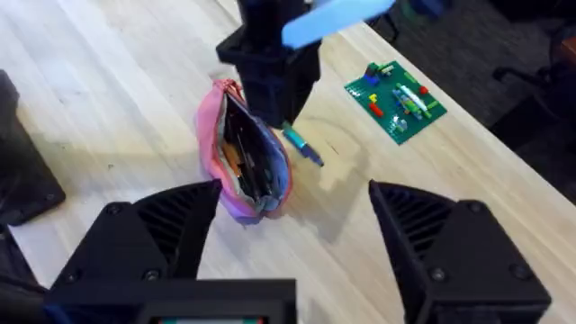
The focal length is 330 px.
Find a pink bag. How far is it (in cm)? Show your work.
Location: (232, 133)
Edges: (210, 91), (271, 212)
Apparent size = √((271 − 210)² + (212 − 91)²) = 136 px
Physical size ≈ 21.0 cm
Distance from the camera = focal length × physical size / apparent size = 330 × 21.0 / 136 = 51.0 cm
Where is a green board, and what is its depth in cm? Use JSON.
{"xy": [361, 89], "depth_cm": 66.4}
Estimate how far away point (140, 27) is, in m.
0.633
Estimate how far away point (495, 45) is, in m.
2.371
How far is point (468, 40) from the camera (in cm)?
233.8
